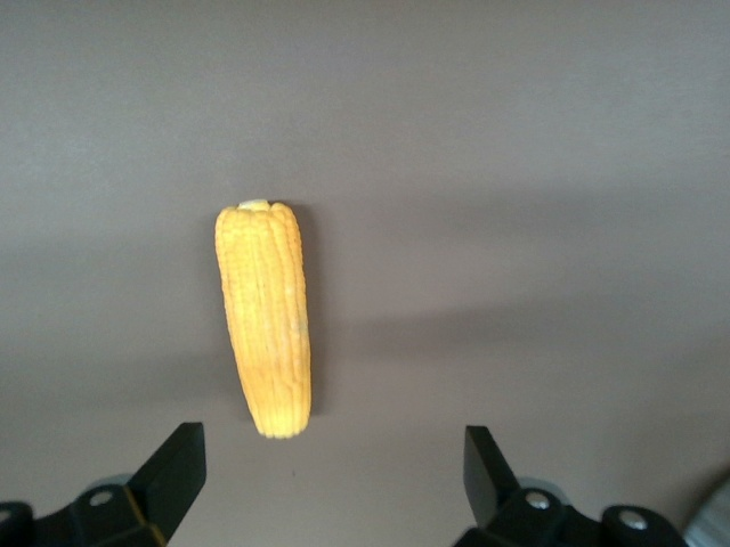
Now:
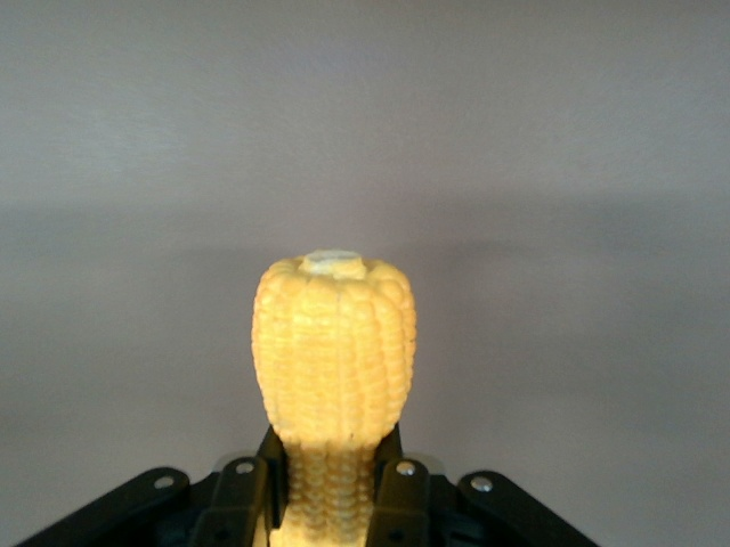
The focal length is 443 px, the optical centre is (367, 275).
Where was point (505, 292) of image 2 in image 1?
[379, 247]
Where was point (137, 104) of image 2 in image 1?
[56, 117]
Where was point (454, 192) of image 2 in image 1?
[326, 169]
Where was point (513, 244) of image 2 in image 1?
[380, 207]
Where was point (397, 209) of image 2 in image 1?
[282, 187]
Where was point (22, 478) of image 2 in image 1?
out of view
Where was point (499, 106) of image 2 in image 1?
[353, 97]
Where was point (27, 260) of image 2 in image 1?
out of view
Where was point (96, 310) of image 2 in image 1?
[40, 295]
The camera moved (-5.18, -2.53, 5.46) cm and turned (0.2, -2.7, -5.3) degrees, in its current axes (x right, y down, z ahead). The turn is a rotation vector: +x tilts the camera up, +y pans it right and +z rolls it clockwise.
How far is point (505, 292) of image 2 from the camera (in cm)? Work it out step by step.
In image 1: (379, 247)
Lens distortion: small
Corrected for the turn = (379, 247) rotated by (-0.2, 2.7, 5.3) degrees = (402, 251)
Disparity in x = 402 - 505 = -103 px
Pixels from centre = 402 - 367 = 35 px
Depth = (focal length * move right - pixels from centre * move ahead) / disparity = (443 * (-5.18) - 35 * 5.46) / (-103) = (-2294.74 - 191.1) / (-103) = -2485.84 / (-103) = 24.1 cm
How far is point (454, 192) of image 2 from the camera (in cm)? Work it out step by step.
In image 1: (326, 169)
Lens distortion: small
Corrected for the turn = (326, 169) rotated by (-0.2, 2.7, 5.3) degrees = (357, 169)
Disparity in x = 357 - 454 = -97 px
Pixels from centre = 357 - 367 = -10 px
Depth = (focal length * move right - pixels from centre * move ahead) / disparity = (443 * (-5.18) - (-10) * 5.46) / (-97) = (-2294.74 - (-54.6)) / (-97) = -2240.14 / (-97) = 23.1 cm
